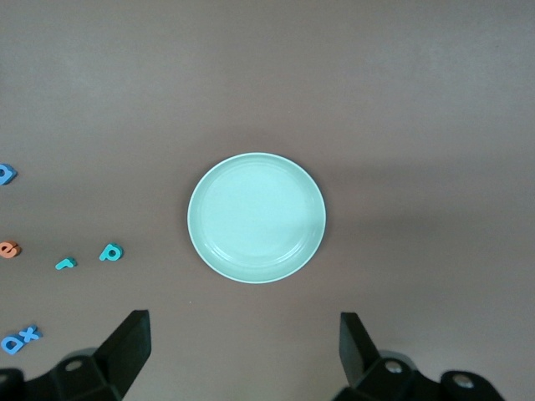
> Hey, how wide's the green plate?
20.2 centimetres
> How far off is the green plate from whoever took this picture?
49.1 centimetres
